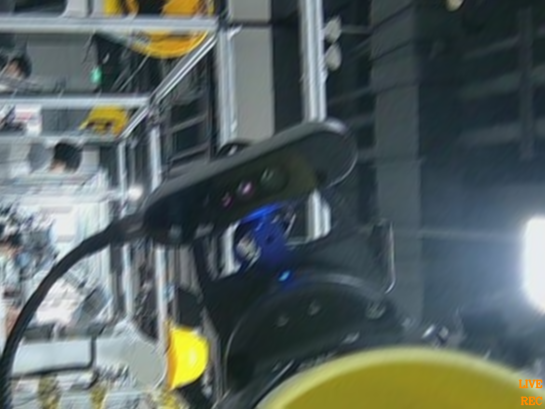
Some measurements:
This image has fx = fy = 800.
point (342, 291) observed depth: 27.6 centimeters
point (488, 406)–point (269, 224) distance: 15.1 centimeters
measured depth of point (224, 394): 27.3 centimeters
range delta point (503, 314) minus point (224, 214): -9.3 centimeters
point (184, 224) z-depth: 32.3 centimeters
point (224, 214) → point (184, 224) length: 1.8 centimeters
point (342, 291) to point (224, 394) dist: 5.4 centimeters
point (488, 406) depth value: 17.5 centimeters
